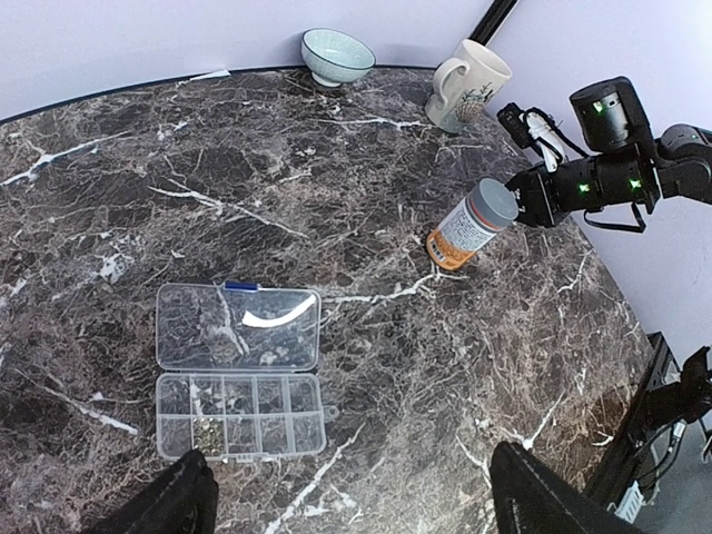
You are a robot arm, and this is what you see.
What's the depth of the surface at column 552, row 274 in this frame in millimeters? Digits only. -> 512
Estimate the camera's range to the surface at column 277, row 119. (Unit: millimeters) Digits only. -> 450
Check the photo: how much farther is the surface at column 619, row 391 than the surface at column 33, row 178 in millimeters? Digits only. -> 162
